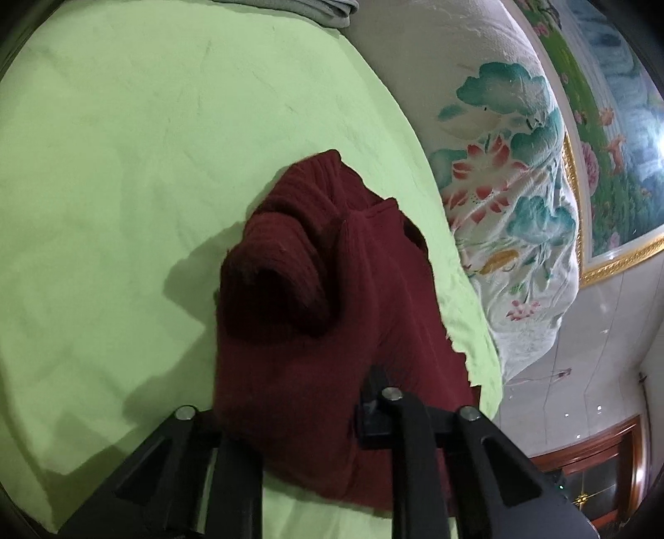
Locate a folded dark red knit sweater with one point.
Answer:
(332, 299)

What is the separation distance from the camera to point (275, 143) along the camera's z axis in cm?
14.9

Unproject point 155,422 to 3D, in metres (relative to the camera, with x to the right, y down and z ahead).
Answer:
(-0.057, 0.048, 0.061)

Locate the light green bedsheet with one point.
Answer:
[103,166]

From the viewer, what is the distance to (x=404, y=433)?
61 millimetres

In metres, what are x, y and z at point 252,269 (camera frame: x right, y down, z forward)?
(-0.027, -0.003, 0.090)

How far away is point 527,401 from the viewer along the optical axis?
3.897 ft

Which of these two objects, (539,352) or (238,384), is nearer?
(238,384)

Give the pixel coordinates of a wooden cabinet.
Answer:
(594, 469)

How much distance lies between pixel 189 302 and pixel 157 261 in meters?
0.02

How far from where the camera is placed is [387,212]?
0.715 ft

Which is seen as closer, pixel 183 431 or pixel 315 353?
pixel 183 431

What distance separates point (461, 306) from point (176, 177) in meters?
0.52

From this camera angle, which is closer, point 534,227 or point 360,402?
point 360,402

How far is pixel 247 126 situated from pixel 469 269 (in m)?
0.59

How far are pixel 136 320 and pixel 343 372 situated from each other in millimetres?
73

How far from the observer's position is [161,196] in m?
0.08

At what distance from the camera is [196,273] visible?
0.299 ft

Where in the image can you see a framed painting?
(614, 104)

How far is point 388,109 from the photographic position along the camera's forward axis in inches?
13.52

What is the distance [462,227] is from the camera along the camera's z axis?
20.09 inches
